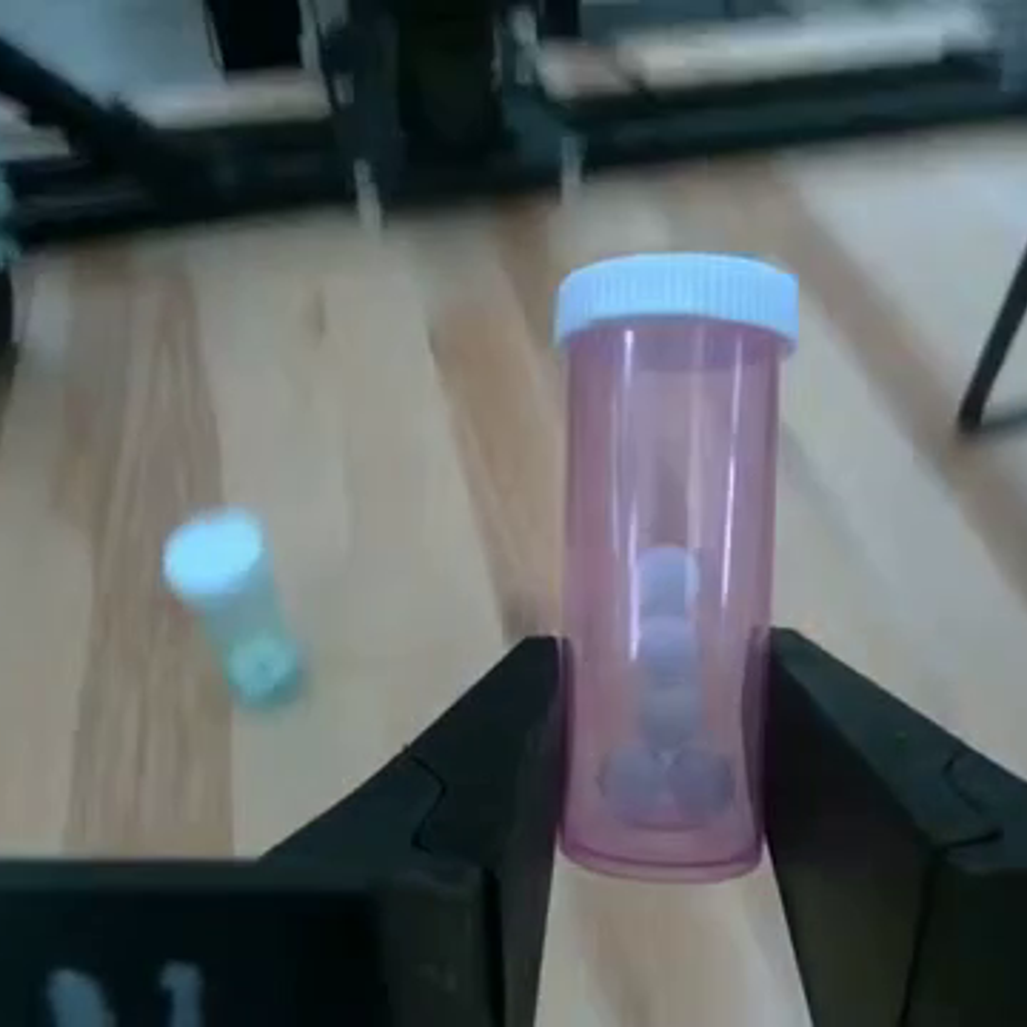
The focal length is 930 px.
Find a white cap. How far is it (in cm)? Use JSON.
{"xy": [677, 292], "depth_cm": 9.1}
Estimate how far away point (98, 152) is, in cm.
44.2
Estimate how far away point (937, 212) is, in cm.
48.6
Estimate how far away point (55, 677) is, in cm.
29.2
